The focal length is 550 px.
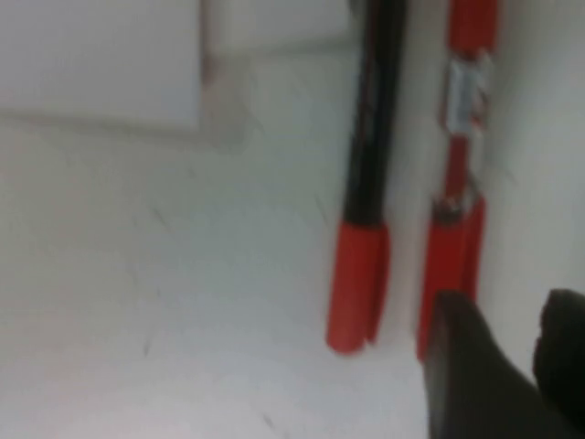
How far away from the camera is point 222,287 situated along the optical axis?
0.595ft

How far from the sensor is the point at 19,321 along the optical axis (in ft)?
0.629

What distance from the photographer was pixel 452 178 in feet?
0.523

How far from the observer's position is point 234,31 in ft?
0.506

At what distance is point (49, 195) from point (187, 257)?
0.047 m

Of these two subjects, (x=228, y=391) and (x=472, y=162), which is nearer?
(x=472, y=162)

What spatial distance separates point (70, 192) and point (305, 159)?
7.5 cm

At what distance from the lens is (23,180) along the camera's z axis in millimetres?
174

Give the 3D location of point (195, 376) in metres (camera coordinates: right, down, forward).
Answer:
(-0.032, 0.053, 0.194)

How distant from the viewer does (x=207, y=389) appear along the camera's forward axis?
0.641 ft

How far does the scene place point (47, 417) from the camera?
205 mm

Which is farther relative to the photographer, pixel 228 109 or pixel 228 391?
pixel 228 391

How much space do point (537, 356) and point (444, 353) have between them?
0.046 metres

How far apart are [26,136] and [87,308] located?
6.0cm

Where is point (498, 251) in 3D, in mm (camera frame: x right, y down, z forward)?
(66, 8, 171)

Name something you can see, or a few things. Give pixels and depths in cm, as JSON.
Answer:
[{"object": "pen", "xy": [362, 265], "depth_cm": 16.5}]

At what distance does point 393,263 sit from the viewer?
0.174m
